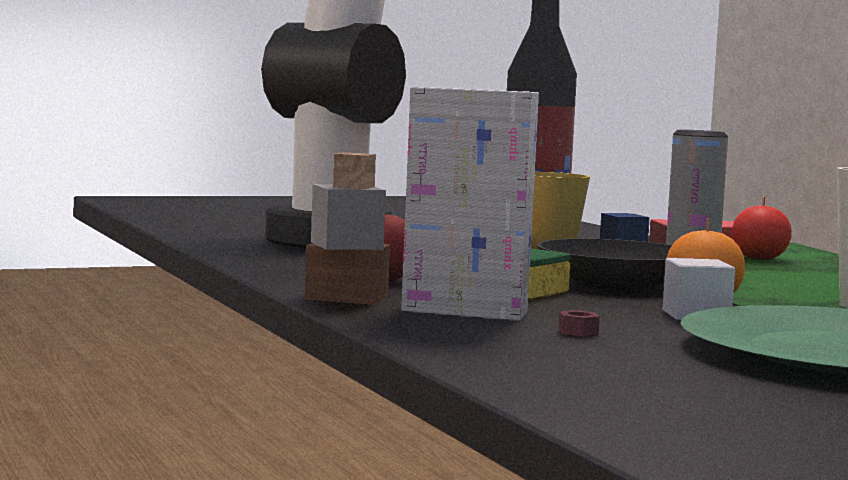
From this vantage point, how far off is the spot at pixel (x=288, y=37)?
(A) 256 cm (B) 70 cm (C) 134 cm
C
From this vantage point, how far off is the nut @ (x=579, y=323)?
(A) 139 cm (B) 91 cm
B
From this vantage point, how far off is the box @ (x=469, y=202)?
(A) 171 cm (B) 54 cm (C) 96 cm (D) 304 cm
C
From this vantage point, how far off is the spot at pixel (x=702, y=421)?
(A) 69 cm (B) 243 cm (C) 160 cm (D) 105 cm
A
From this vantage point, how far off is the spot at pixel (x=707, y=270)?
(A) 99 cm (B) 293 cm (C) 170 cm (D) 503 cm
A
